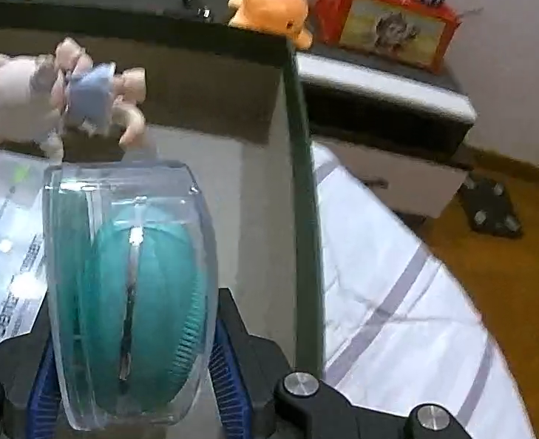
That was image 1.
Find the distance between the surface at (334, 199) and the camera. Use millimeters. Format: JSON {"answer_mm": 232}
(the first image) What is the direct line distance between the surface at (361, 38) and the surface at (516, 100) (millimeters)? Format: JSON {"answer_mm": 779}
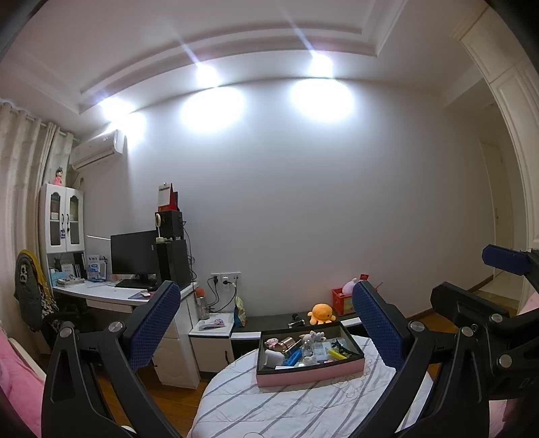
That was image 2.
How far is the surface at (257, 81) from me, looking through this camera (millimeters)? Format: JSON {"answer_mm": 1703}
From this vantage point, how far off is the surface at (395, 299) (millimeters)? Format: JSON {"answer_mm": 1558}
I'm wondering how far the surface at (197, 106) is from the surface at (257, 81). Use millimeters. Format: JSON {"answer_mm": 644}
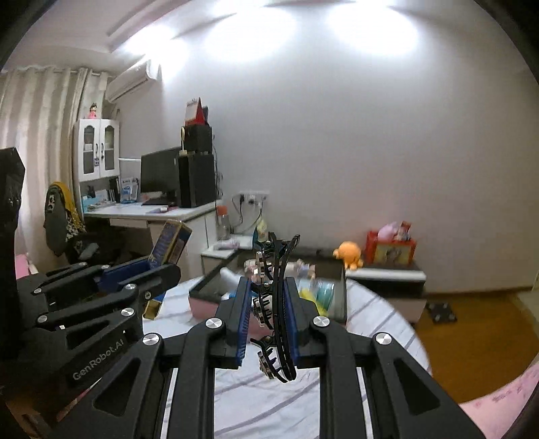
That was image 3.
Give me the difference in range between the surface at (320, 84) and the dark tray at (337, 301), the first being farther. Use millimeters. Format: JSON {"answer_mm": 777}
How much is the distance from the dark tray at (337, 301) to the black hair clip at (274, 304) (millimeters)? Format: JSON {"answer_mm": 315}
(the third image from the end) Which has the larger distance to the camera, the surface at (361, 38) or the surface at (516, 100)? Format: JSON {"answer": "surface at (516, 100)"}
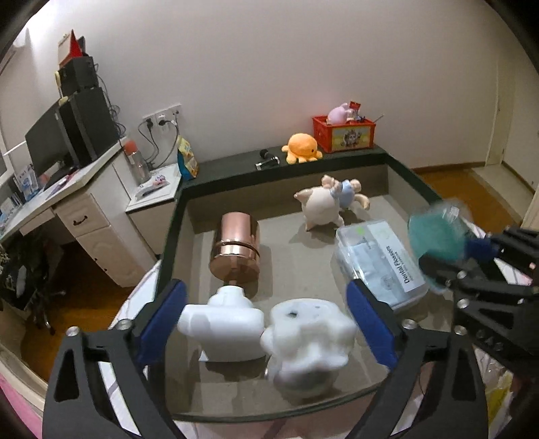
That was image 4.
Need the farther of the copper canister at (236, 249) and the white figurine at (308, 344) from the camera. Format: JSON {"answer": "copper canister"}
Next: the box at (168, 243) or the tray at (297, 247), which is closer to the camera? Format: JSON {"answer": "box"}
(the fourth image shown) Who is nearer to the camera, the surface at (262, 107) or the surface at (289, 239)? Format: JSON {"answer": "surface at (289, 239)"}
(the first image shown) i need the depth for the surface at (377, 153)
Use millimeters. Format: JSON {"answer_mm": 1034}
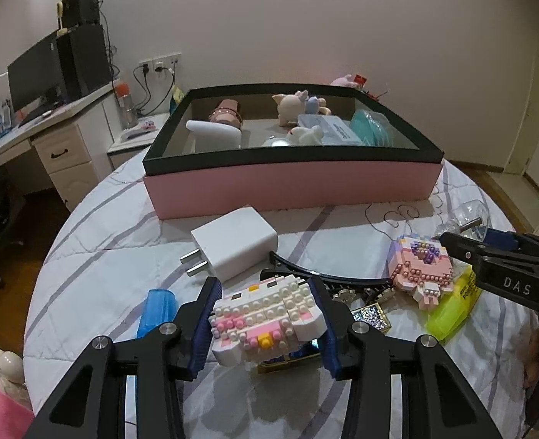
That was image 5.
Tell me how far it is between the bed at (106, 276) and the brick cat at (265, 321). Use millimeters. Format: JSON {"answer_mm": 139}
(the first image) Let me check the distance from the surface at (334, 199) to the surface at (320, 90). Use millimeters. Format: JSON {"answer_mm": 748}
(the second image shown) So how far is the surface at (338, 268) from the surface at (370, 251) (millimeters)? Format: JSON {"answer_mm": 331}
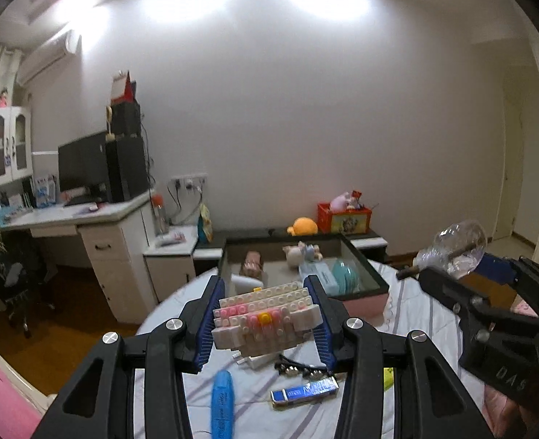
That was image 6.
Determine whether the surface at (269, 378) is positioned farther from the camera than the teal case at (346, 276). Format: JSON {"answer": false}
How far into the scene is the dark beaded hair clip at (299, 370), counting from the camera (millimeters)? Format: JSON {"answer_mm": 234}
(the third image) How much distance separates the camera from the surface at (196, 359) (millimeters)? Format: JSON {"answer_mm": 55}
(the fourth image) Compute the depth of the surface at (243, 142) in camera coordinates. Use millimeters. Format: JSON {"answer_mm": 1159}
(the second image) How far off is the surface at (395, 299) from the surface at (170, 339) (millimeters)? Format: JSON {"answer_mm": 1877}
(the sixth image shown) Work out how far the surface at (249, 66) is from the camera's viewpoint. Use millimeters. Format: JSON {"answer_mm": 1188}
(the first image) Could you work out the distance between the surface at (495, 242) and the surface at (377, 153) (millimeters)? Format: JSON {"answer_mm": 638}
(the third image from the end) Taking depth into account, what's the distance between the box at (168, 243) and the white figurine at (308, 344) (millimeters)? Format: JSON {"answer_mm": 144}
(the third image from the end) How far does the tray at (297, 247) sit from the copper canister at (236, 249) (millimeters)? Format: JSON {"answer_mm": 73}
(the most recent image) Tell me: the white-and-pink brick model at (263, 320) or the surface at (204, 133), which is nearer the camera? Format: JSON {"answer": "white-and-pink brick model at (263, 320)"}
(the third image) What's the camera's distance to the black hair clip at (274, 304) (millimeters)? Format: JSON {"answer_mm": 101}
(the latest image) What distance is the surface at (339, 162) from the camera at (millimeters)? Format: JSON {"answer_mm": 1453}
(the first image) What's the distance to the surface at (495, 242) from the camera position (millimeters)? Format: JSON {"answer_mm": 1361}
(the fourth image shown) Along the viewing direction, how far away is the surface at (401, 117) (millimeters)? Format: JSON {"answer_mm": 1151}
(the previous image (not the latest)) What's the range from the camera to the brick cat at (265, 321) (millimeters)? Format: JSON {"answer_mm": 82}
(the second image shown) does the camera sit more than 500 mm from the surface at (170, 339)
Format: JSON {"answer": true}
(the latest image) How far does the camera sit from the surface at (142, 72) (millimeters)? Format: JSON {"answer_mm": 1102}
